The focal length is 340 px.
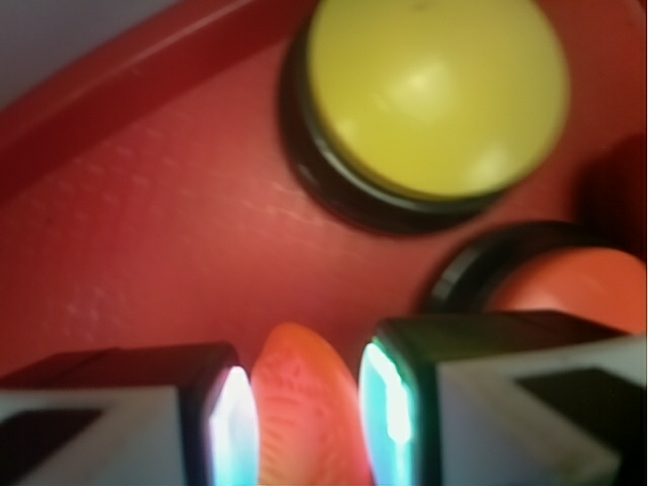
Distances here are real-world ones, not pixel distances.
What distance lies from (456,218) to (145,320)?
10.5 cm

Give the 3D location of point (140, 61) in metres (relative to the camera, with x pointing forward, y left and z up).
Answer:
(0.097, 0.051, 0.057)

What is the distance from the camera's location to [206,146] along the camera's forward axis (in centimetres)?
11.1

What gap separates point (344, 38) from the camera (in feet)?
0.256

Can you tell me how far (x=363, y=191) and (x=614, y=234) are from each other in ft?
0.285

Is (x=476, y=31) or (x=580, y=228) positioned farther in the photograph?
(x=580, y=228)

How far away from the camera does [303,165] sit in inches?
4.06

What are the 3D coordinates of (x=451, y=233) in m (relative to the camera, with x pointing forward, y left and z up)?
(0.117, -0.051, 0.005)

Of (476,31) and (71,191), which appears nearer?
(476,31)

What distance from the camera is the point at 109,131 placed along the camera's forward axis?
10.7 centimetres

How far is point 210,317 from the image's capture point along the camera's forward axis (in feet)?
0.366

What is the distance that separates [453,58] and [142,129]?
0.096 metres

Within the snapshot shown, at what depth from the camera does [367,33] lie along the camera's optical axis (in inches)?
3.03

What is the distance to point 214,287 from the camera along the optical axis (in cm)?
11.2

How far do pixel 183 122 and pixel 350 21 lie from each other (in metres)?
0.062

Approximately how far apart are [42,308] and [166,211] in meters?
0.055

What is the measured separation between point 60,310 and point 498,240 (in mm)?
146

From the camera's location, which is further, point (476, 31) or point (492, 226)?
point (492, 226)

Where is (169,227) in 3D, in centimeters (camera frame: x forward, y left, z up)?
(11.0, 4.6, 0.7)

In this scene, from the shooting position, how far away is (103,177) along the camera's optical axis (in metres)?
0.108

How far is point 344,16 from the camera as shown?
0.255ft
